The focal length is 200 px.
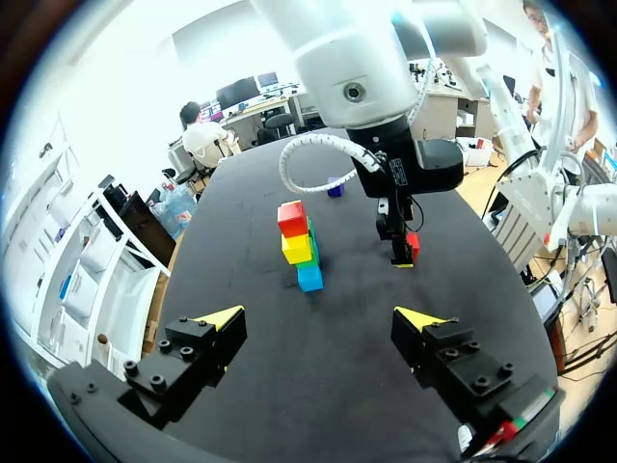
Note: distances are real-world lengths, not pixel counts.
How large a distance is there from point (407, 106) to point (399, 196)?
95mm

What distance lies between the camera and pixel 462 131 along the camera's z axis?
5.545ft

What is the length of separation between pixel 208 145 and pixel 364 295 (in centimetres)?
208.3

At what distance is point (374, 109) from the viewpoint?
0.407ft

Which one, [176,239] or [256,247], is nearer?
[256,247]

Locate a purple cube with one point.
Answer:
[335, 191]

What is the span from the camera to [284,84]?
2215mm

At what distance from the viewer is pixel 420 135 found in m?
1.769

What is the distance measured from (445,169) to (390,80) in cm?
9.4

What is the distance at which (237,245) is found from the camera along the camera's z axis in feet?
1.298

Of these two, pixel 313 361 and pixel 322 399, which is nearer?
pixel 322 399

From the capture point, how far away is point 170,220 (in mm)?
1689

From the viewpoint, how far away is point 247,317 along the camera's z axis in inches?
11.14

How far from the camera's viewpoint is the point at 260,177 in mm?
575

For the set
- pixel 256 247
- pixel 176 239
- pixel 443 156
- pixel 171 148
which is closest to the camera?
pixel 443 156

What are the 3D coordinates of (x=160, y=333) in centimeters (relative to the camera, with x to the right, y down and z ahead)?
(-31.1, 19.2, 27.6)

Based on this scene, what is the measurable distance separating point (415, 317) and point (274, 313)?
0.231 metres

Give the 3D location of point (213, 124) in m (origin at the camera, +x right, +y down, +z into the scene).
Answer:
(-1.061, -1.131, 1.644)
